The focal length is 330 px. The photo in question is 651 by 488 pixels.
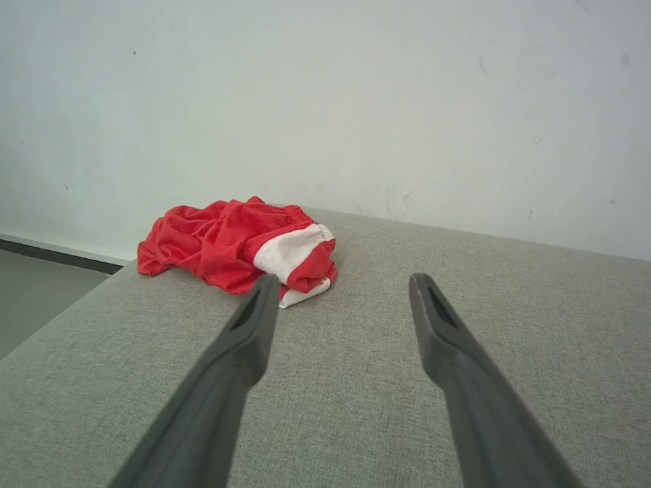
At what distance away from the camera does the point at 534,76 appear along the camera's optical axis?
1.559ft

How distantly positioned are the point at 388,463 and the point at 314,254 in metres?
0.181

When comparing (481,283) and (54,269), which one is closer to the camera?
(481,283)

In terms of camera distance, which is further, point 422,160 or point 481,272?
point 422,160

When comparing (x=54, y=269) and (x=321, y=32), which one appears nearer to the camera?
(x=321, y=32)

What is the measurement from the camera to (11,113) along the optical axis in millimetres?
874

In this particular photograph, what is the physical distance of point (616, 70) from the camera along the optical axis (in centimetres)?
43.5

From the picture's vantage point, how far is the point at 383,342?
0.282 meters

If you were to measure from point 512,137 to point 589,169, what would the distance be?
14.1cm

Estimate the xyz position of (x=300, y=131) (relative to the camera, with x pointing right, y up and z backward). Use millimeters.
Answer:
(-48, 218, -649)

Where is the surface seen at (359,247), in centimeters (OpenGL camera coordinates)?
(4.3, -0.5, -42.0)

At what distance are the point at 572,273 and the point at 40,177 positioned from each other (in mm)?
1249

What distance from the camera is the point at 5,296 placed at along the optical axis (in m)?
1.003

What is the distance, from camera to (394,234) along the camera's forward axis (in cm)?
45.8

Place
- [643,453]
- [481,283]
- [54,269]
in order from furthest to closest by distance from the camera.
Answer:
[54,269]
[481,283]
[643,453]

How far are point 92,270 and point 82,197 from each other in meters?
0.275

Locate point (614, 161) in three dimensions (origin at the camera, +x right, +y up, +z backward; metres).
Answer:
(0.473, 0.135, -0.495)

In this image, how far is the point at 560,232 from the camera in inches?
22.84

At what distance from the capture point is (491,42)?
473 millimetres

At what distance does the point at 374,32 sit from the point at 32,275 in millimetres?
1225

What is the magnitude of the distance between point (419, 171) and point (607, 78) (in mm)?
316

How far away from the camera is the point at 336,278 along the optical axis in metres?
0.361

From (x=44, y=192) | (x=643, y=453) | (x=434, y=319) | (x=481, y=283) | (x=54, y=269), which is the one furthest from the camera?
(x=54, y=269)
